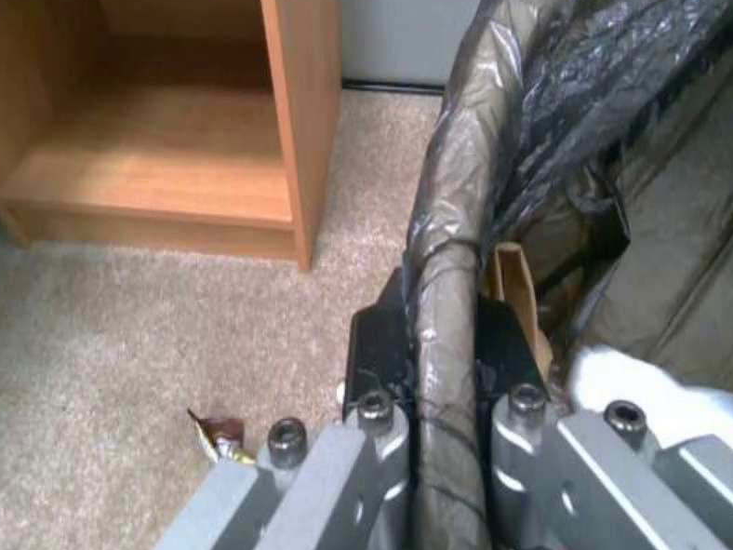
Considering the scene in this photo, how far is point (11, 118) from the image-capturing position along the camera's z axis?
621 mm

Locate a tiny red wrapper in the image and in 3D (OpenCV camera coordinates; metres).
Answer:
(223, 435), at (-0.157, 0.132, 0.514)

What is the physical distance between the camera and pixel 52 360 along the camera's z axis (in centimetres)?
57.5

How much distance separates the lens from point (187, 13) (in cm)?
77.0

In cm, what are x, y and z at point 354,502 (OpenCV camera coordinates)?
(-0.2, 3.1, 8.3)

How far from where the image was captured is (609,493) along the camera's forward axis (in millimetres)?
70

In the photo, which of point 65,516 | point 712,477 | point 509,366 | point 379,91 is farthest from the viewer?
point 379,91

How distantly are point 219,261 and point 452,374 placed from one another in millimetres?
590

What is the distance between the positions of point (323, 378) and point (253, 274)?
15.9cm

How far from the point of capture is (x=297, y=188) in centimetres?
53.3

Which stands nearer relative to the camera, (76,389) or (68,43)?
(76,389)

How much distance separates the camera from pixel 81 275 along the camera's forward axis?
0.636m

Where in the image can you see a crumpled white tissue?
[675, 398]

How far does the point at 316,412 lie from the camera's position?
53.8cm

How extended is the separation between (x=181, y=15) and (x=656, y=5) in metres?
0.784

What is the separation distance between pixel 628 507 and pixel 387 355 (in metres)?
0.061

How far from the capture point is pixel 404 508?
98 mm

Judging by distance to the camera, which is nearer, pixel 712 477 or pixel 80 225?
pixel 712 477

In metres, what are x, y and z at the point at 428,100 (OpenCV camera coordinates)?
(0.108, -0.227, 0.787)
